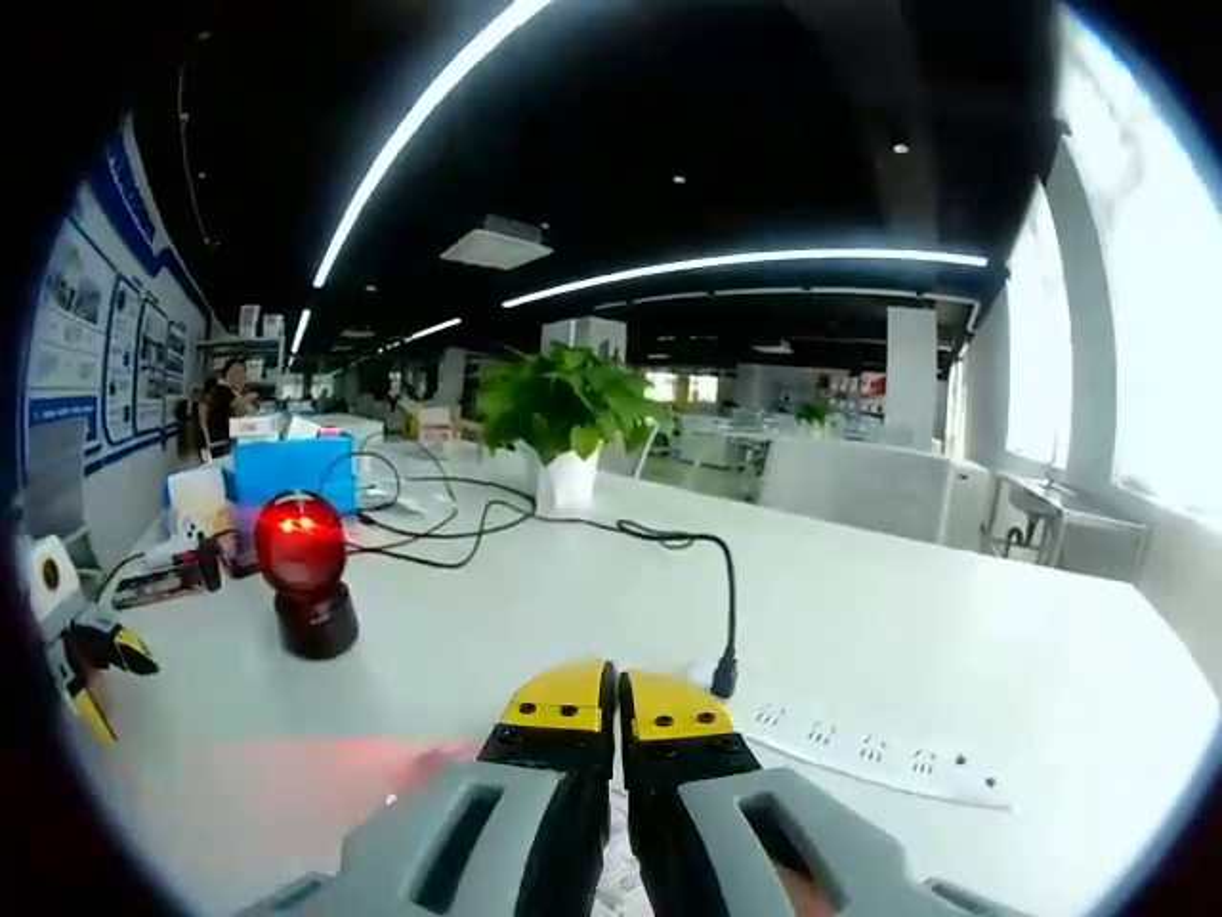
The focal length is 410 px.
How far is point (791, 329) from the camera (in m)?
5.009
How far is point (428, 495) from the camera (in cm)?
75.5
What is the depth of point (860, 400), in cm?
489.8
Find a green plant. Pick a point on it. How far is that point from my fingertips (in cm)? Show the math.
Where the fingertips would meet: at (669, 637), depth ≈ 12.8 cm
Green plant: at (562, 400), depth ≈ 66.6 cm
Ahead = object depth - fingertip depth = 66.6 - 12.8 = 53.8 cm
Right of the fingertips ≈ -13.5 cm
Down from the fingertips ≈ -17.5 cm
Straight-line distance = sqrt(ahead^2 + right^2 + down^2) = sqrt(53.8^2 + (-13.5)^2 + (-17.5)^2) = 58.2 cm
